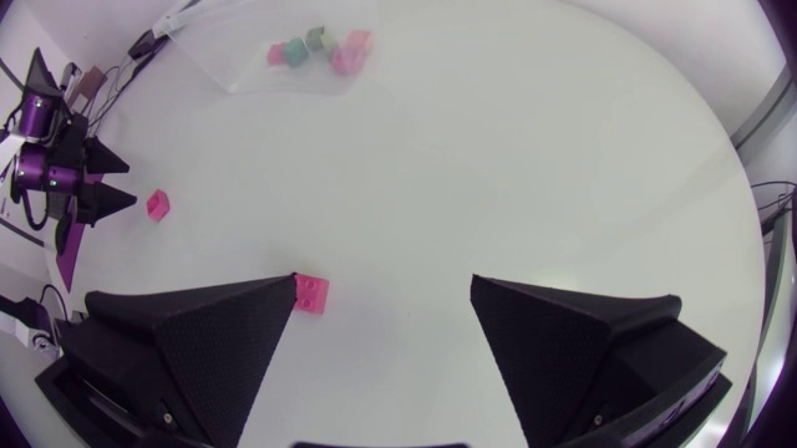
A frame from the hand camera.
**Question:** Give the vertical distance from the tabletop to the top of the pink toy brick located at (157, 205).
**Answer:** 2.1 cm

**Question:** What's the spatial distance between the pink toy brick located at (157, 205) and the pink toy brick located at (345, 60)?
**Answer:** 31.8 cm

